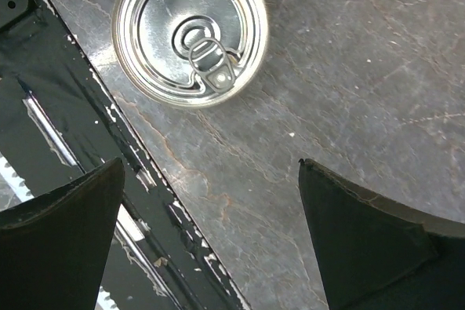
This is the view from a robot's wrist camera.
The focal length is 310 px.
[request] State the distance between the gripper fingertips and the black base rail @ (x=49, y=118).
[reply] The fingertips are 197 millimeters from the black base rail @ (x=49, y=118).
